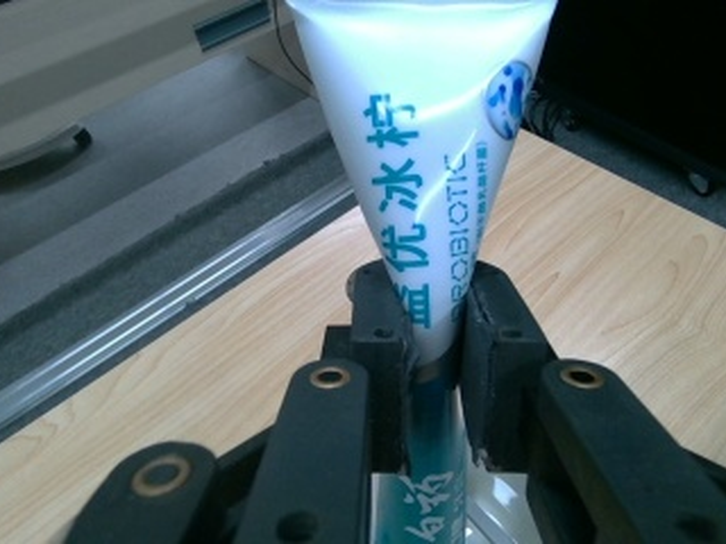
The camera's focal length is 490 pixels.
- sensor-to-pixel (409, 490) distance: 100 millimeters
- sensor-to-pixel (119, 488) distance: 56 millimeters
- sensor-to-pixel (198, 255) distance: 1332 millimeters
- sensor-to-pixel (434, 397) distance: 95 millimeters
